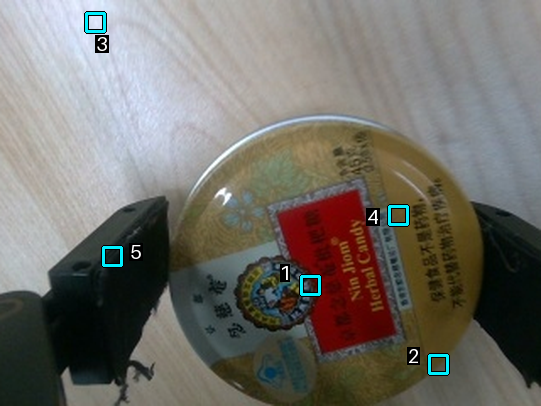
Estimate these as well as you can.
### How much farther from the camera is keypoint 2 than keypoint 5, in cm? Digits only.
2.2

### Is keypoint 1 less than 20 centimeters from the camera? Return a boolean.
true

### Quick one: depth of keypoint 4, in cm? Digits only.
7.9

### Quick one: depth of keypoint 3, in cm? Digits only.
9.2

